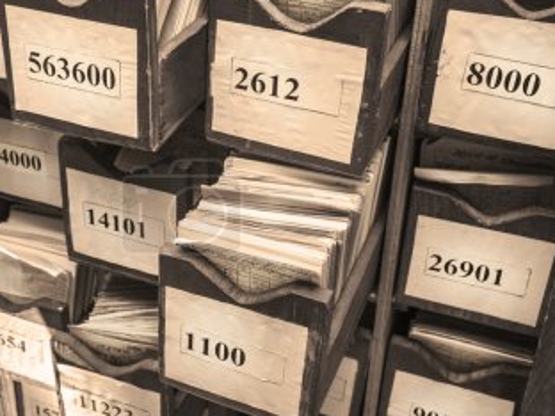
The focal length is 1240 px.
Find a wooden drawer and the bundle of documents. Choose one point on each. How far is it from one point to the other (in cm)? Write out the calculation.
Wooden drawer: at (258, 336), depth ≈ 117.1 cm
Bundle of documents: at (283, 223), depth ≈ 115.2 cm
Offset in the image plane ≈ 11.1 cm
Depth offset = 117.1 - 115.2 = 1.9 cm
Total distance = √(offset in the image plane² + depth offset²) = √(11.1² + 1.9²) = 11.3 cm
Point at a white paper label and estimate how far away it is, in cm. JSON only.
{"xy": [287, 89], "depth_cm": 110.4}
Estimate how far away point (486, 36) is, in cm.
110.7
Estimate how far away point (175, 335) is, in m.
1.218
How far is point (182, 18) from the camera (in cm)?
119.3
